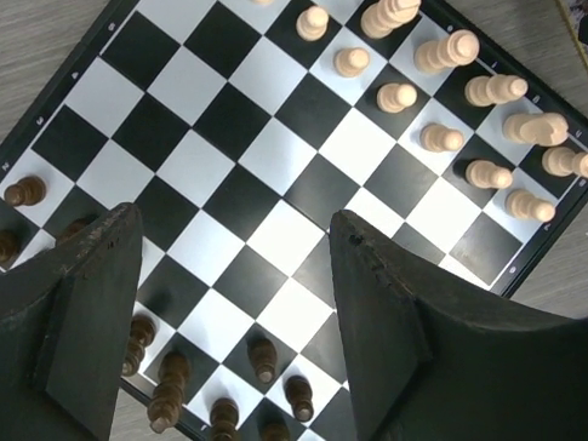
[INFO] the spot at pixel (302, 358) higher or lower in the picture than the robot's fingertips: lower
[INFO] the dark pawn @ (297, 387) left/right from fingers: 3.3 cm right
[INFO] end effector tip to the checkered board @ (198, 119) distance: 14.5 cm
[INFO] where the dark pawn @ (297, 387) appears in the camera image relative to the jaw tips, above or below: below
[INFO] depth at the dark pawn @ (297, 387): 29.3 cm
